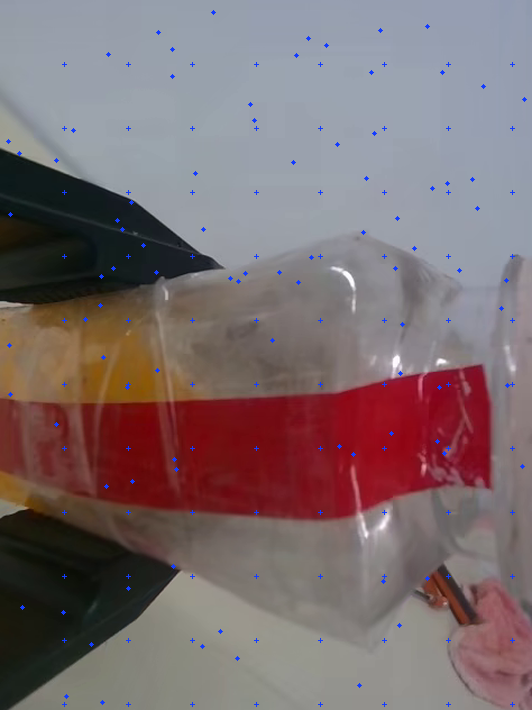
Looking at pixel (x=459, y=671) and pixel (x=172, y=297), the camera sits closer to pixel (x=172, y=297).
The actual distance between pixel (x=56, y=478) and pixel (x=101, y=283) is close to 3 centimetres.
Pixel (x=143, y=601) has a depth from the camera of 7 centimetres.
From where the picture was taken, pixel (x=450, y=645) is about 54 centimetres away.
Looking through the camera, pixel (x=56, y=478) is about 6 centimetres away.
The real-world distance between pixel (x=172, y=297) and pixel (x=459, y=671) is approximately 65 centimetres.
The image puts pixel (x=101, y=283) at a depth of 6 centimetres.
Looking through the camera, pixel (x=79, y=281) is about 6 centimetres away.
